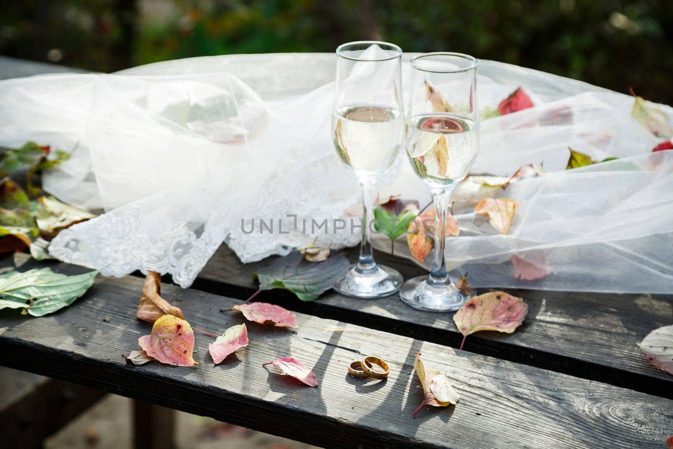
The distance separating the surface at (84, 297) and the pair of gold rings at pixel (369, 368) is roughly 0.270 m.
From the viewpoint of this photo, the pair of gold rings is 0.767 m away.
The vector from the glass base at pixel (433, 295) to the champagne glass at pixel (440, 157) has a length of 0.134 m.
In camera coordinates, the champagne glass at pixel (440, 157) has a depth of 0.790 m.
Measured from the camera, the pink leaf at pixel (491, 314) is 0.831 m away.
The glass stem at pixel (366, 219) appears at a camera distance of 0.868 m.
